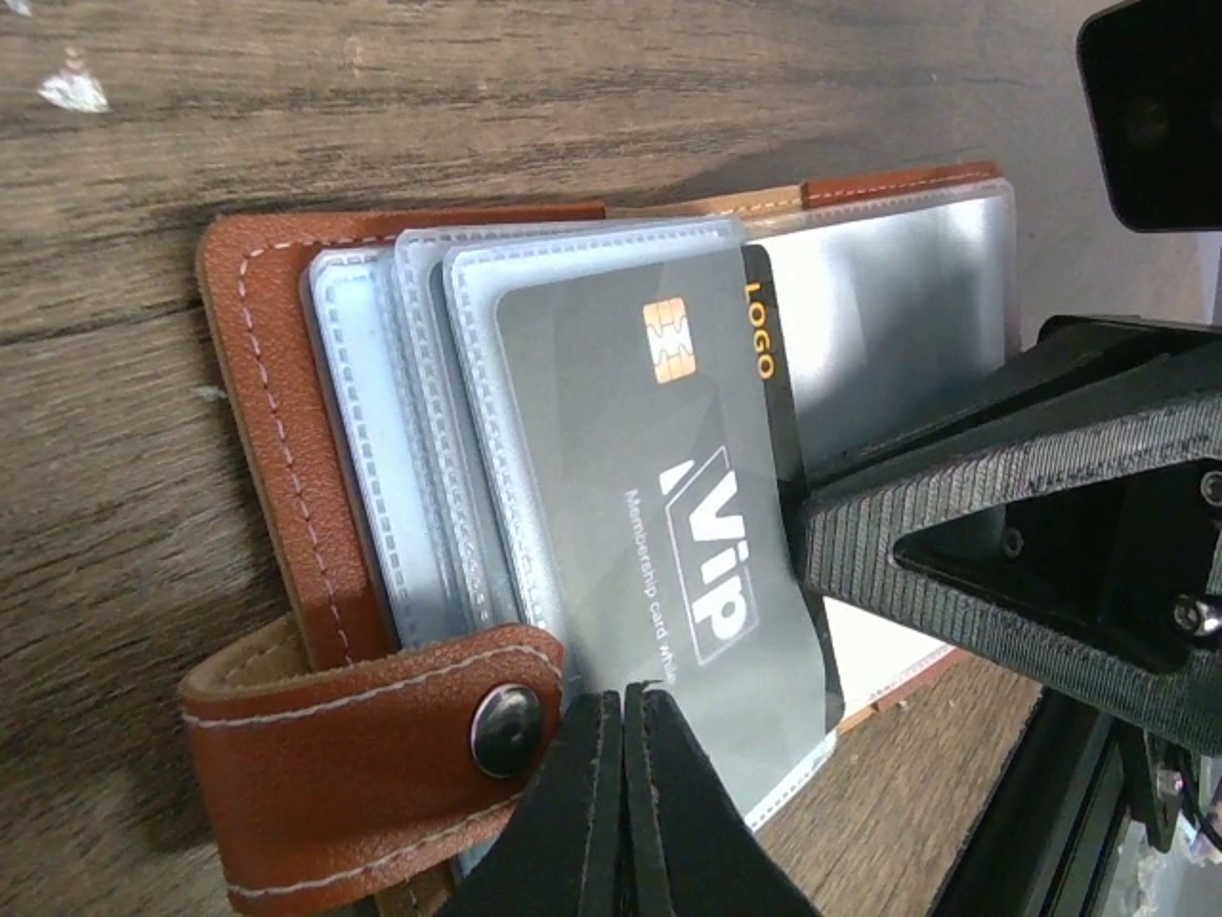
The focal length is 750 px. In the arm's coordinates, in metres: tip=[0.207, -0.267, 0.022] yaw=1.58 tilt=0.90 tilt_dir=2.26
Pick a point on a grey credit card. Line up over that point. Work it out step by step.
Grey credit card: at (634, 363)
Going straight down, the gripper lands at: (546, 716)
Offset right in the image ≈ 0.002 m
Offset up in the image ≈ 0.048 m
Image right, in the arm's axes = (cos(yaw), sin(yaw)) = (cos(1.58), sin(1.58)) = (-0.009, 1.000)
Image up, in the arm's axes = (-sin(yaw), cos(yaw)) = (-1.000, -0.009)
Move = offset right * image right + offset up * image up = 0.002 * (-0.009, 1.000) + 0.048 * (-1.000, -0.009) = (-0.048, 0.002) m
Target = tip + move = (0.207, -0.267) + (-0.048, 0.002) = (0.159, -0.265) m
Distance to move = sqrt((-0.048)^2 + 0.002^2) = 0.048 m
Lined up already (within 0.02 m)? 0.048 >= 0.02, so no
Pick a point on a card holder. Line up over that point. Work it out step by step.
Card holder: at (312, 845)
Going straight down, the gripper lands at: (546, 716)
Offset right in the image ≈ -0.039 m
Offset up in the image ≈ -0.002 m
Image right, in the arm's axes = (cos(yaw), sin(yaw)) = (cos(1.58), sin(1.58)) = (-0.009, 1.000)
Image up, in the arm's axes = (-sin(yaw), cos(yaw)) = (-1.000, -0.009)
Move = offset right * image right + offset up * image up = -0.039 * (-0.009, 1.000) + (-0.002) * (-1.000, -0.009) = (0.002, -0.039) m
Target = tip + move = (0.207, -0.267) + (0.002, -0.039) = (0.209, -0.306) m
Distance to move = sqrt(0.002^2 + (-0.039)^2) = 0.039 m
Lined up already (within 0.02 m)? 0.039 >= 0.02, so no
